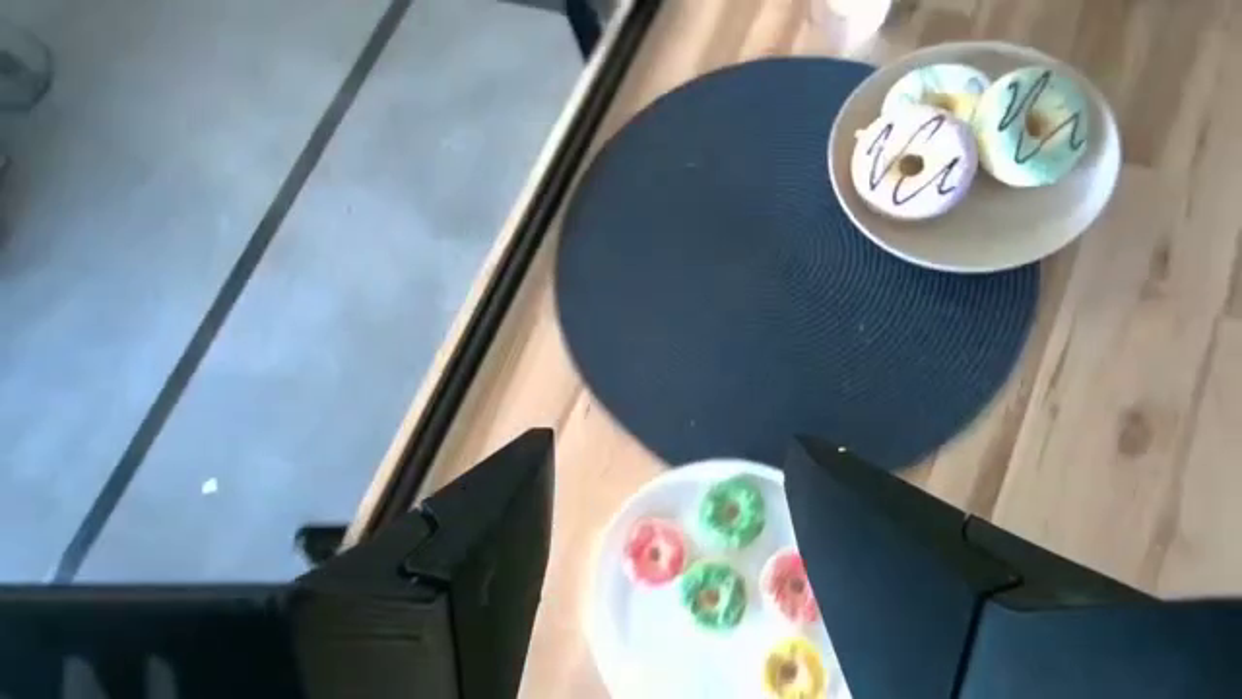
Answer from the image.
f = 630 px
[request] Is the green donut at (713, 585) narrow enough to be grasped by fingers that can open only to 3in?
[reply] yes
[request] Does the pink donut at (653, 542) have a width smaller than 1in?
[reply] no
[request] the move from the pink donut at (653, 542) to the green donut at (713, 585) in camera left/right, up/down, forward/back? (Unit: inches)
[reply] 1.6in right, 1.0in down and 0.7in back
